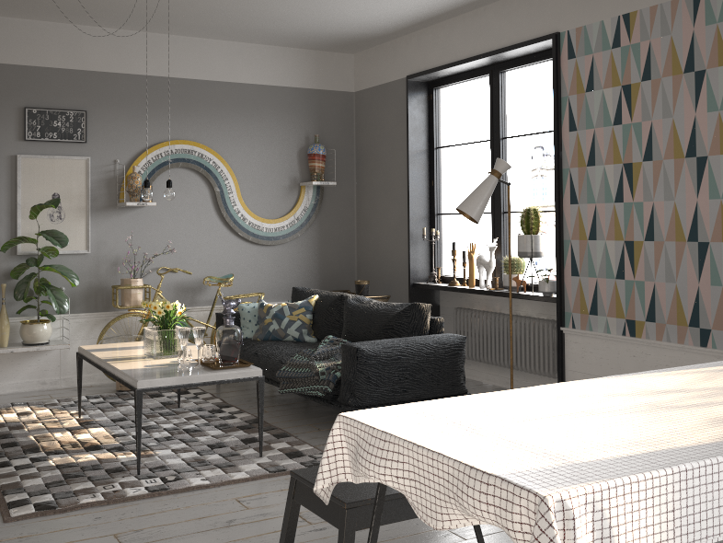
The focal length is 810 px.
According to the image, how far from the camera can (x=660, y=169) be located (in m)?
4.96

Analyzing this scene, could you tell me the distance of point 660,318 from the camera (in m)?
5.03

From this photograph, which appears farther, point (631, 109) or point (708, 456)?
point (631, 109)

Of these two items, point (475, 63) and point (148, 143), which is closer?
point (475, 63)

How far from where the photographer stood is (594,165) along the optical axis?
5.40 meters

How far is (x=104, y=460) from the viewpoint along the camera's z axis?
4507mm

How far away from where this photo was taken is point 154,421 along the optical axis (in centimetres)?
542

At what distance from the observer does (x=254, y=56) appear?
738cm

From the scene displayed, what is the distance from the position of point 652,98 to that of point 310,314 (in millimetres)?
2920

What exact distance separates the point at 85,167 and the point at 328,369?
117 inches

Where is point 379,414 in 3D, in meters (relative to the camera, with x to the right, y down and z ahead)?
(0.05, 0.39, 2.29)

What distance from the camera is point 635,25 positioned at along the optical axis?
505cm

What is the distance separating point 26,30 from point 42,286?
207 centimetres

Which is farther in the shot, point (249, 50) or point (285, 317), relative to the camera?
point (249, 50)

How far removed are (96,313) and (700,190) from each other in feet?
15.3

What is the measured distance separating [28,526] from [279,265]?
13.9 feet

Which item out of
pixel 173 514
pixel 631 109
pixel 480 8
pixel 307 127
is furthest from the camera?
pixel 307 127

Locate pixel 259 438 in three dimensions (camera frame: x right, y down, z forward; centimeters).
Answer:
(-57, 93, 462)

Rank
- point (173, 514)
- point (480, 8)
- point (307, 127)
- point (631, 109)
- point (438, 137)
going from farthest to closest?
point (307, 127) → point (438, 137) → point (480, 8) → point (631, 109) → point (173, 514)

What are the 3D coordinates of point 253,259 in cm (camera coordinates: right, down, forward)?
(-100, -11, 748)

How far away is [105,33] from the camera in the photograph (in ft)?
21.8

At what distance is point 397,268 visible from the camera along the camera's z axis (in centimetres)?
742

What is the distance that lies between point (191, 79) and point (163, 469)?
3.89 meters
